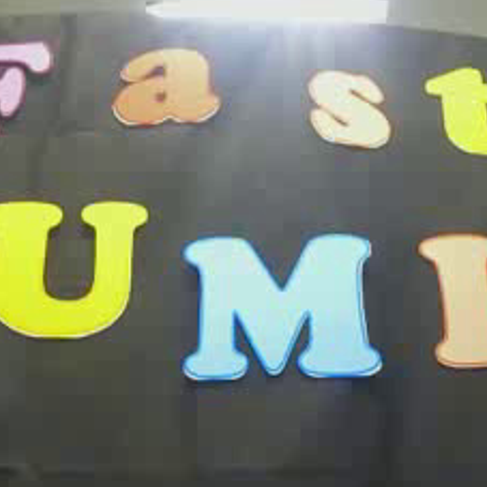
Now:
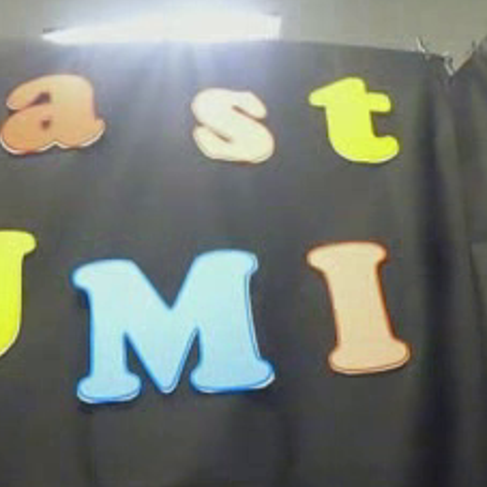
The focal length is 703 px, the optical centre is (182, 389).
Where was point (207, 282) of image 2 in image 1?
[319, 265]
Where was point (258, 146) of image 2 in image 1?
[374, 132]
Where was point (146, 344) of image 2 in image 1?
[256, 324]
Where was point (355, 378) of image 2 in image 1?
[460, 372]
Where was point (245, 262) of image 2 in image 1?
[358, 248]
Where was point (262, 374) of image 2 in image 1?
[370, 362]
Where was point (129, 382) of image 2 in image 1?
[236, 362]
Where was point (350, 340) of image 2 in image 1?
[458, 333]
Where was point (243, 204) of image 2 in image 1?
[357, 190]
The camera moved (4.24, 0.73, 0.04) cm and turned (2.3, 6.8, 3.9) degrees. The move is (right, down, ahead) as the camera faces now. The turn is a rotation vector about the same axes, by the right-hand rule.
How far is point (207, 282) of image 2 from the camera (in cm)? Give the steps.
Match in image 1: (319, 265)
Lens distortion: too large to triangulate
Estimated depth ≈ 133.2 cm
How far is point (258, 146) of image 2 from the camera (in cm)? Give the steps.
Match in image 1: (374, 132)
Lens distortion: too large to triangulate
Estimated depth ≈ 149.4 cm
